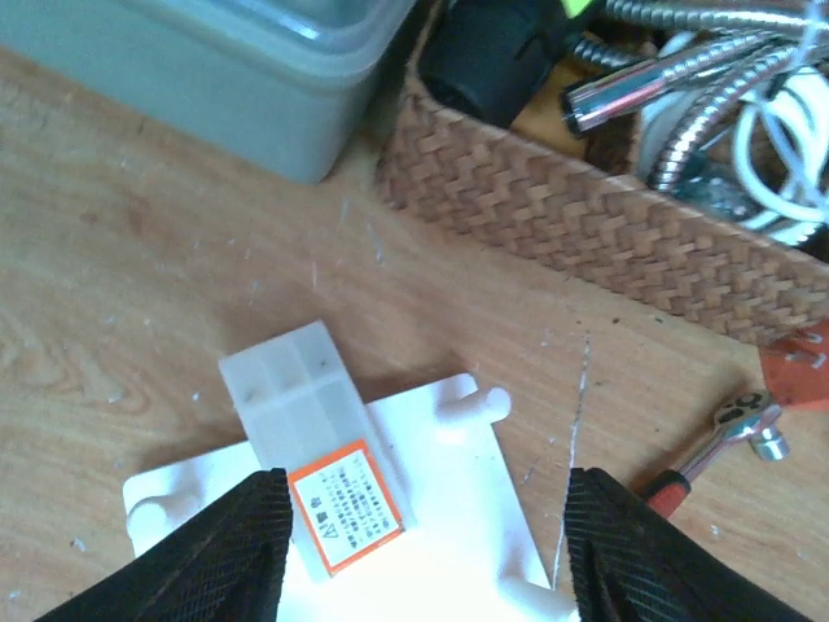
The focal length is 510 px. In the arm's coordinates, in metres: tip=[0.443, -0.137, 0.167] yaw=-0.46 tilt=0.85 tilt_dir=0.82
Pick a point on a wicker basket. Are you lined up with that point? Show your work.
Wicker basket: at (473, 178)
Going straight down, the gripper lands at: (339, 501)
Offset right in the image ≈ 0.052 m
Offset up in the image ≈ 0.144 m
Image right, in the arm's axes = (cos(yaw), sin(yaw)) = (cos(-0.46), sin(-0.46)) = (0.896, -0.444)
Image up, in the arm's axes = (-sin(yaw), cos(yaw)) = (0.444, 0.896)
Move = offset right · image right + offset up · image up = 0.052 · (0.896, -0.444) + 0.144 · (0.444, 0.896) = (0.111, 0.106) m
Target = tip + move = (0.443, -0.137) + (0.111, 0.106) = (0.554, -0.031) m
Length of the move = √(0.111² + 0.106²) = 0.153 m
Lined up (within 0.02 m)? 0.153 ≥ 0.02, so no
